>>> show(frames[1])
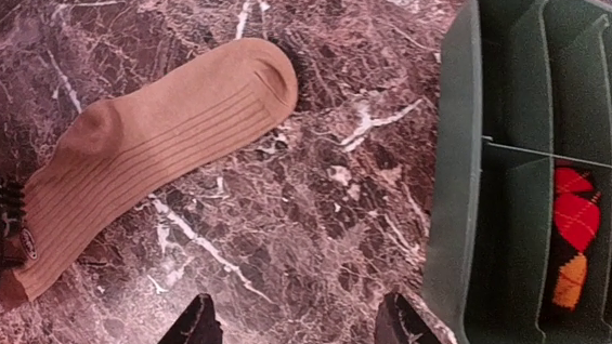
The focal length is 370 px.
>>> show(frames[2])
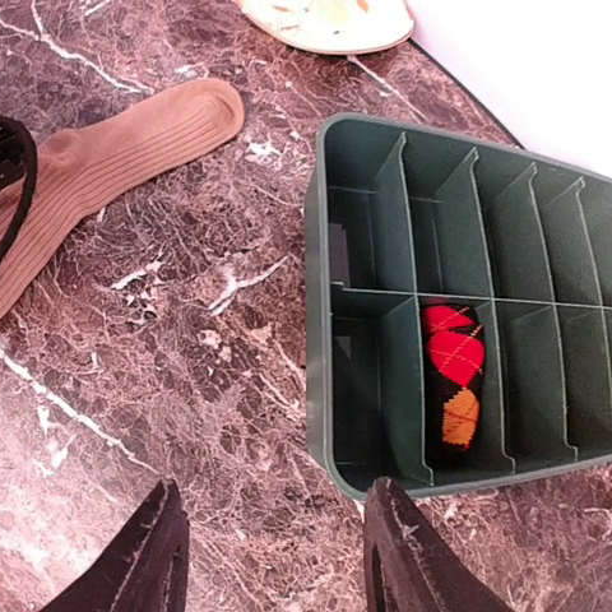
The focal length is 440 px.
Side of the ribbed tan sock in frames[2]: left.
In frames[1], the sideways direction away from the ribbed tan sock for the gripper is right.
